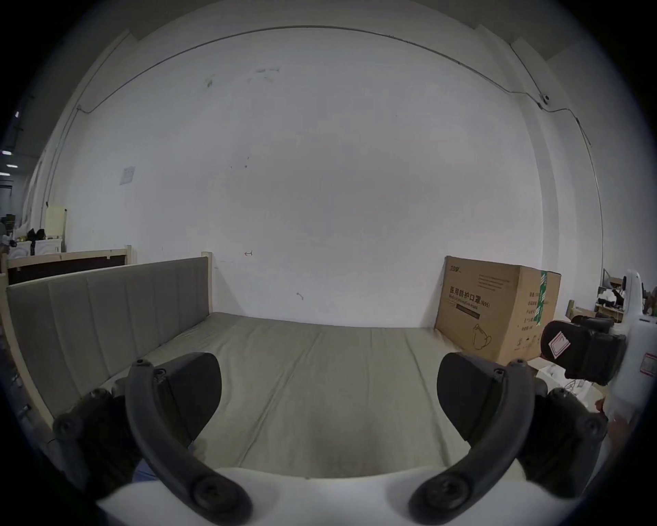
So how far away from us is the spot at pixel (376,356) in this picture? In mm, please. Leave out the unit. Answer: 807
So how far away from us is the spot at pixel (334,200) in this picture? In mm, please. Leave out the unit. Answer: 1104
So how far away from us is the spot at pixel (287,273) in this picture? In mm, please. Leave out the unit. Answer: 1130
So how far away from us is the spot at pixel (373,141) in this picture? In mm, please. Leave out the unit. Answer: 1077
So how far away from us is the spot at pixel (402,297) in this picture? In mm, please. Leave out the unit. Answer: 1173
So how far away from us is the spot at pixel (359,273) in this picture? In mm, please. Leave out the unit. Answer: 1149
